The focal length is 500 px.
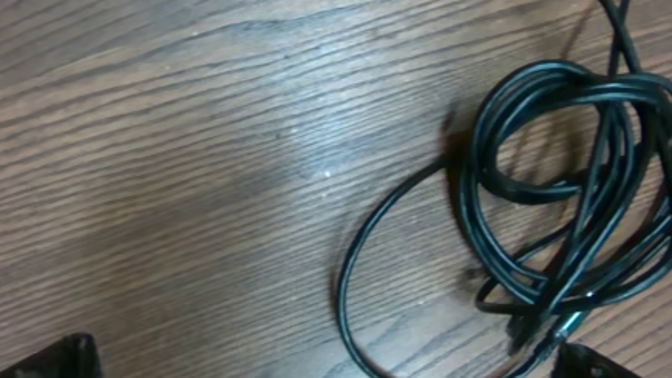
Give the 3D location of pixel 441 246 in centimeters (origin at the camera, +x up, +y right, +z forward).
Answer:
(-2.9, 5.3, 25.2)

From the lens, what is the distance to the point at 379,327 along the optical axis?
251mm

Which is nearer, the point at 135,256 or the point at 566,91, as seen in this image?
the point at 566,91

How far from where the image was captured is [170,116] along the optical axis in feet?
0.746

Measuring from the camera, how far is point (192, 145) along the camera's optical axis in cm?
23.0

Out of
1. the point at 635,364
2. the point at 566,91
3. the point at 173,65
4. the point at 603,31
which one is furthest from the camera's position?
the point at 635,364

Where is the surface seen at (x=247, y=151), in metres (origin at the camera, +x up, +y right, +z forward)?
(0.017, -0.041, 0.234)

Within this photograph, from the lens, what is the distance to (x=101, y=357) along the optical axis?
0.762 ft

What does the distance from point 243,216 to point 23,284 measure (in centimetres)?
10.2

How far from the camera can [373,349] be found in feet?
0.827

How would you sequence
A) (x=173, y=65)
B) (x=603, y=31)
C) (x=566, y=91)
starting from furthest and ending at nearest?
(x=603, y=31) > (x=173, y=65) > (x=566, y=91)

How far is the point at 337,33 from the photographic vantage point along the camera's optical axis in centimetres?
23.5

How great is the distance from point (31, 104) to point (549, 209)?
25.2cm

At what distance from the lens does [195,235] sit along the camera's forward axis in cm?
23.4

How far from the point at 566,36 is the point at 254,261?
0.192 meters

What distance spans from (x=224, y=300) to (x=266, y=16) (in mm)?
134

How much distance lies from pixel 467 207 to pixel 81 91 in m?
0.185

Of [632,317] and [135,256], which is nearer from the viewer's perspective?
[135,256]

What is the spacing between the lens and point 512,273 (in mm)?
251

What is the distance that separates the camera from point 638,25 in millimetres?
257

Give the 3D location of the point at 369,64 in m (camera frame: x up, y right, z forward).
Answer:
(0.060, 0.016, 0.239)

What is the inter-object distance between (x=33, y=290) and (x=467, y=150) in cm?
20.7

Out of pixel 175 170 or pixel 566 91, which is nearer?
pixel 566 91
